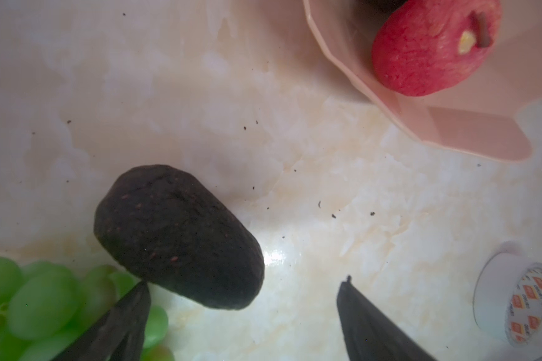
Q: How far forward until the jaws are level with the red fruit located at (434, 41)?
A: roughly 2.3 inches
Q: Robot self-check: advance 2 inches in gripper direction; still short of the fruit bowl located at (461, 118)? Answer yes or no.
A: yes
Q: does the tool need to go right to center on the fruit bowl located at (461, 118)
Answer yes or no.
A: yes
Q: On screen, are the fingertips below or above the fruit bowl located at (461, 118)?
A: below
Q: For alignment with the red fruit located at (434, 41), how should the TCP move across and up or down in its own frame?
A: right 3.8 inches, then up 3.8 inches
